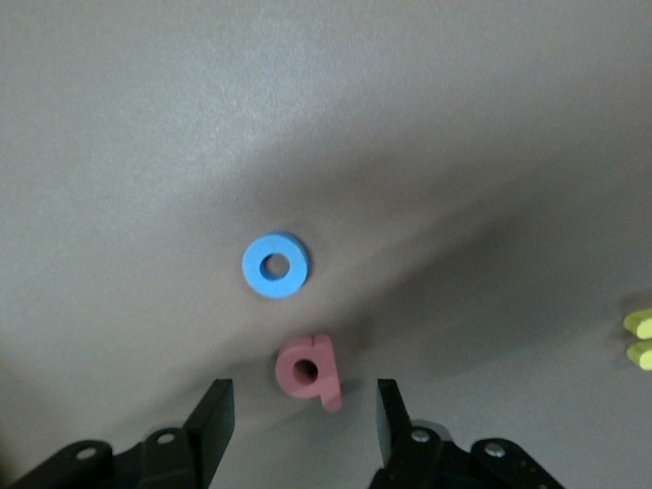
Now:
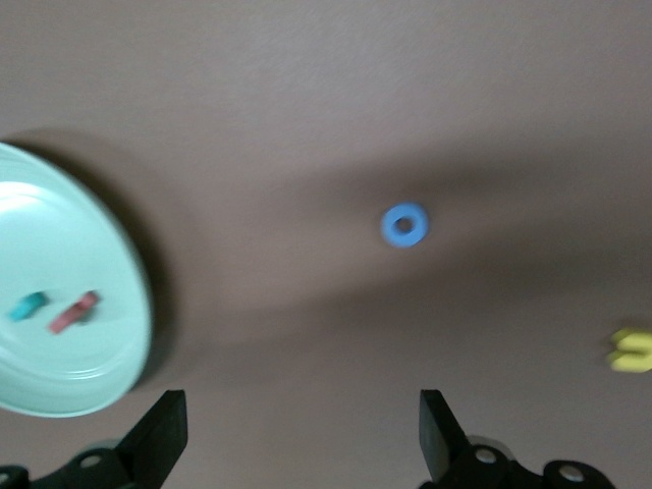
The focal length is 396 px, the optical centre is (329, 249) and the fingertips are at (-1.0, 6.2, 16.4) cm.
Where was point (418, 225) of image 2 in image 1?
[292, 263]
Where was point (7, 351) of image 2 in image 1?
out of view
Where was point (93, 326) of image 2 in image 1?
out of view
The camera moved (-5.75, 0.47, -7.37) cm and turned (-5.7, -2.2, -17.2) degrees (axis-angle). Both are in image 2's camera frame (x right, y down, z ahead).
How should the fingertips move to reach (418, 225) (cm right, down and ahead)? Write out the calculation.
Same point in image 1: (292, 263)
Lens distortion: small
With the camera's turn undone = (292, 263) rotated by (5.7, 2.2, 17.2) degrees = (310, 215)
Disparity in x = 310 − 418 = -108 px
Pixels from centre = 310 − 329 = -19 px
Depth = (focal length × move right − pixels from centre × move ahead) / disparity = (396 × (-5.75) − (-19) × (-7.37)) / (-108) = (-2277 − 140.03) / (-108) = -2417.03 / (-108) = 22.4 cm
Right of the camera = (x − centre x) × depth / focal length = (418 − 329) × 22.4 / 396 = 5.0 cm
Down from the camera = (y − centre y) × depth / focal length = (225 − 249) × 22.4 / 396 = -1.4 cm
From the fingertips = (right, down, depth) − fingertips = (5.0, -1.4, 22.4) − (-1.0, 6.2, 16.4) = (6.0, -7.6, 6.0) cm
Between the fingers? no
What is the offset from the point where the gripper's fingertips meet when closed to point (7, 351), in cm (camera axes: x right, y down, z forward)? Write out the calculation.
Same point in image 1: out of view, so can't triangulate
Depth ≈ 29.5 cm
Right of the camera ≈ -24.2 cm
Down from the camera ≈ 7.8 cm
From the fingertips = (right, down, depth) − fingertips = (-24.2, 7.8, 29.5) − (-1.0, 6.2, 16.4) = (-23.2, 1.6, 13.1) cm
Between the fingers? no
